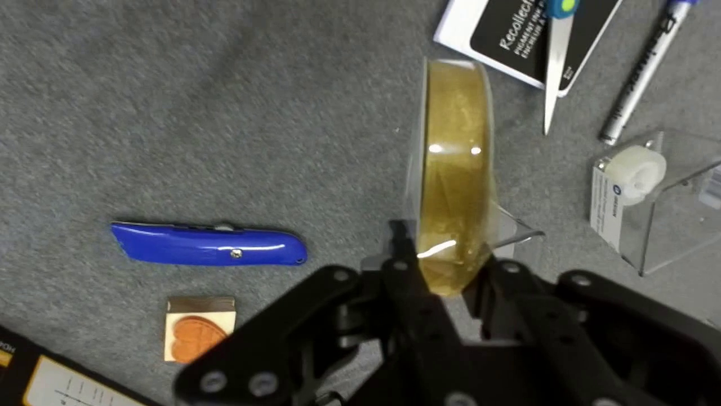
Which object has the greater depth, the surface at x=628, y=221 or the surface at x=32, y=343? Answer in JSON. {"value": "surface at x=628, y=221"}
How far are the surface at x=703, y=275 and the surface at x=32, y=343 from each other in metres? Roughly is fine. Answer in JSON. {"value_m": 0.78}
How much distance separates the camera from the surface at x=502, y=148 in metres? Roughly is fine. Answer in JSON. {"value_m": 0.36}
depth from camera for the surface at x=292, y=383
In metres, please. Roughly is fine. Answer in JSON. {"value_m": 0.09}
